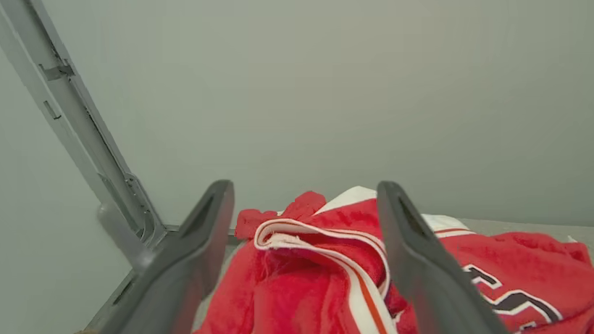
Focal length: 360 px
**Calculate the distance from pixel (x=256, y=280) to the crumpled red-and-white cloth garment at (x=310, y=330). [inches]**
Roughly 3 inches

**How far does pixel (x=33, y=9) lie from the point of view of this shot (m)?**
Roughly 0.58 meters

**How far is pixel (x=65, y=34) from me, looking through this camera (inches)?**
Roughly 25 inches

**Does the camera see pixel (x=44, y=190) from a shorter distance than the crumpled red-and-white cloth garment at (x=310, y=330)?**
No

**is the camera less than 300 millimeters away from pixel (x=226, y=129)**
No

